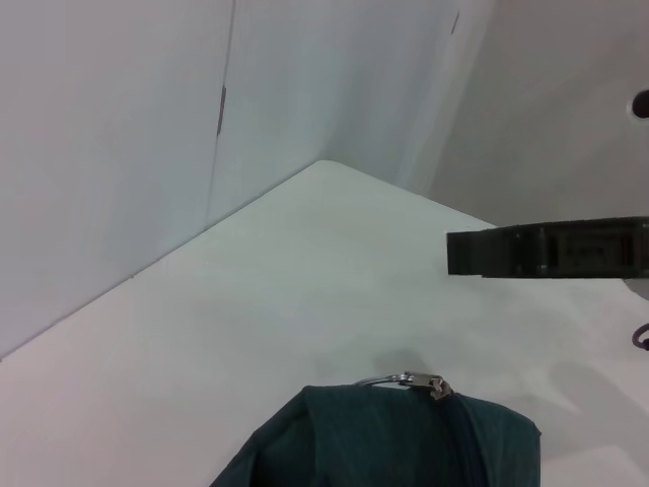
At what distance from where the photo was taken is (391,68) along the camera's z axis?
890 millimetres

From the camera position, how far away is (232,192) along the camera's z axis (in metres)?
0.625

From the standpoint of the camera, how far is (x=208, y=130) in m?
0.532

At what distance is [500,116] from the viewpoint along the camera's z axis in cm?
141.7

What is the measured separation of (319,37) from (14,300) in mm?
394

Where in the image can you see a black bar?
(461,253)

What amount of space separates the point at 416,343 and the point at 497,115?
3.317 feet

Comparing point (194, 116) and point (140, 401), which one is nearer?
point (140, 401)

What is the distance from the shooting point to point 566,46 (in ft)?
4.300

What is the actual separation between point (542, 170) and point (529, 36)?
0.306 metres

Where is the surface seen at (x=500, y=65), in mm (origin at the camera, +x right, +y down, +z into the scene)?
(399, -397, 1365)

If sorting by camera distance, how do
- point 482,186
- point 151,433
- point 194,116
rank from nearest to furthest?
point 151,433 < point 194,116 < point 482,186

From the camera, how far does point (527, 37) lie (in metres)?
1.323

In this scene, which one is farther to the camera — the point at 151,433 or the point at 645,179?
the point at 645,179

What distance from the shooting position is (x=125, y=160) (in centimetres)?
45.1

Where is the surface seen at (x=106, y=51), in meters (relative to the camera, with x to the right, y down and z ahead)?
(-0.131, -0.121, 0.386)

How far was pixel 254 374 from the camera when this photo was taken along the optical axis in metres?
0.468

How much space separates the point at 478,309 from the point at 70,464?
38.7 cm
